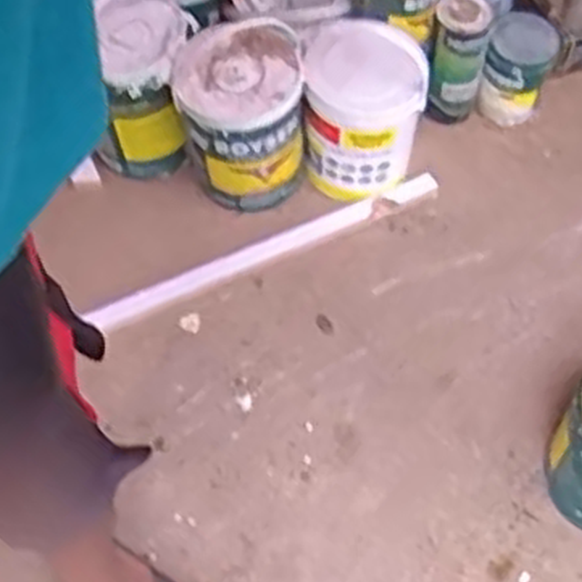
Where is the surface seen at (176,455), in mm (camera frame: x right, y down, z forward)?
(-150, 215, 1216)

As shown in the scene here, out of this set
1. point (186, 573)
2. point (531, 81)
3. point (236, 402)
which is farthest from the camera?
point (531, 81)

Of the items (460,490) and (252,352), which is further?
(252,352)

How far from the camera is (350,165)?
1.372 metres

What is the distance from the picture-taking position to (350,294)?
4.479 ft

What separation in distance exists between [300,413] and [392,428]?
126 mm

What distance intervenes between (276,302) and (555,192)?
47.3 centimetres

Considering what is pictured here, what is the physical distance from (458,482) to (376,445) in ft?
0.389

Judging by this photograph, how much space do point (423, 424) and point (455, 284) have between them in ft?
0.760

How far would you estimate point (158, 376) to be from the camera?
127.1 centimetres

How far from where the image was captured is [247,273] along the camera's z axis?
4.530 feet

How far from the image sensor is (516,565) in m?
1.139

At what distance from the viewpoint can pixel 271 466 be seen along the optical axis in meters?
1.213

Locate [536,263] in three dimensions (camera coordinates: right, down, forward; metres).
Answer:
(0.364, -0.041, 1.368)

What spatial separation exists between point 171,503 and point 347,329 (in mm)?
352

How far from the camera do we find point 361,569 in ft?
3.747

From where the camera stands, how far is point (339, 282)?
137.5 centimetres

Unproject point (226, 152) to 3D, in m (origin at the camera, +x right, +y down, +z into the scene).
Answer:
(-0.089, -0.193, 1.302)

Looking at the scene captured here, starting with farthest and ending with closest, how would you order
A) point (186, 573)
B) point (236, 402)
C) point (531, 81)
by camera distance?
point (531, 81) > point (236, 402) > point (186, 573)

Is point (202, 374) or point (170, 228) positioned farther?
point (170, 228)

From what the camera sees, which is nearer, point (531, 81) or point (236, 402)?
point (236, 402)

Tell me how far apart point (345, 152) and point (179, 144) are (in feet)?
0.837

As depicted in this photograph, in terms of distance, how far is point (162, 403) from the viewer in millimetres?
1254
